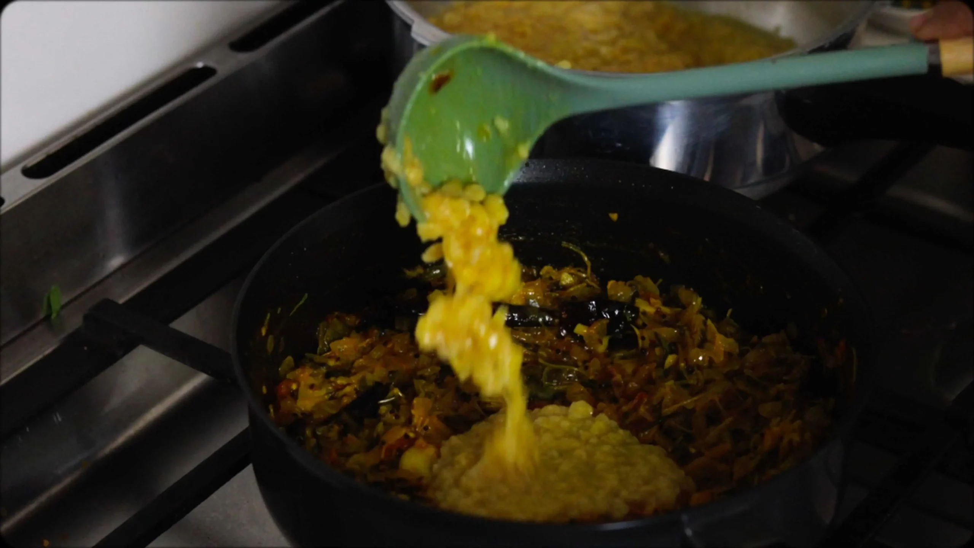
How far back from the lens is the pot rim at x=503, y=524 (cm)? Answer in a sentence.
Answer: From the viewpoint of this photo, the pot rim at x=503, y=524 is 53.9 cm away.
Okay, and how long is the yellow lentil dal at x=568, y=475 (cm)? Answer in a sentence.
Answer: The estimate for the length of the yellow lentil dal at x=568, y=475 is 10.0 cm.
How far off is the ladle handle at x=750, y=75 from whoever took this picture (cm)? Answer in a sentence.
Answer: The camera sees the ladle handle at x=750, y=75 at a depth of 65.3 cm.
What's the range from the camera to the yellow lentil dal at x=568, y=475 (cm)? Answer in a sentence.
Answer: The z-distance from the camera to the yellow lentil dal at x=568, y=475 is 63.9 cm.
Guess the length of the pot rim at x=503, y=524. Give it in cm. Answer in a sentence.
Answer: The actual length of the pot rim at x=503, y=524 is close to 22.1 cm.
Give an estimate of the overall length of the cooked fenugreek greens. Give it in cm. Answer in a sentence.
Answer: Based on the photo, the length of the cooked fenugreek greens is estimated at 24.5 cm.
dist the pot rim at x=503, y=524 to the ladle handle at x=750, y=75 (cm)? Answer in a sentence.
Answer: The distance of the pot rim at x=503, y=524 from the ladle handle at x=750, y=75 is about 22.8 cm.
